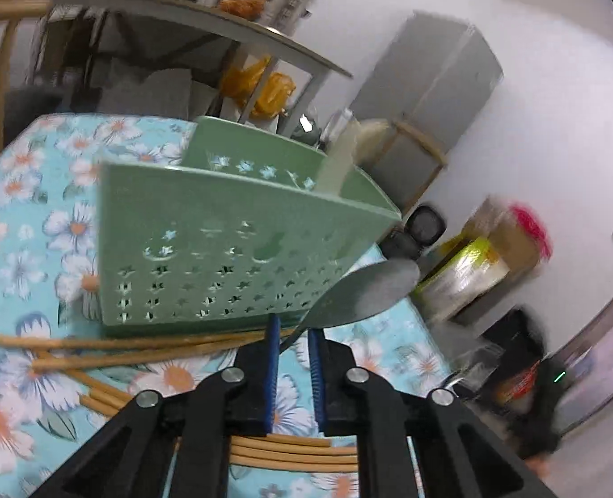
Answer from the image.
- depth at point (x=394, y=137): 130.2 centimetres.
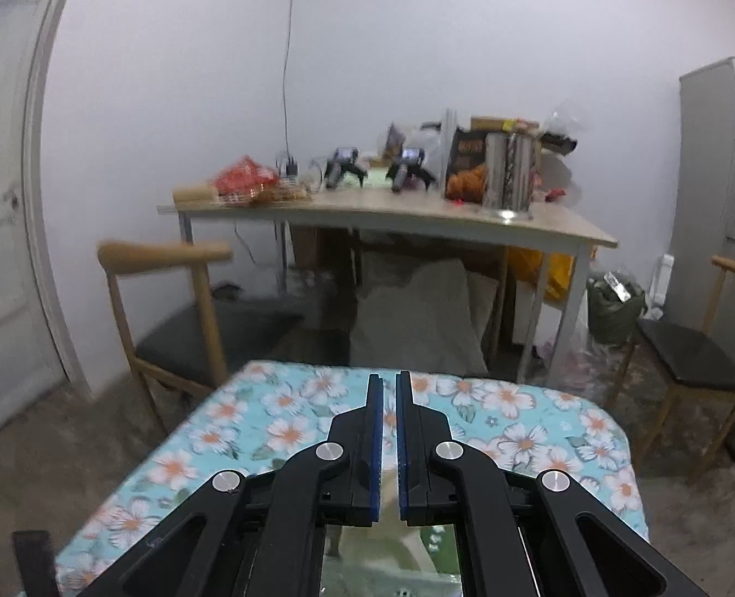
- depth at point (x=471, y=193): 78.3 centimetres.
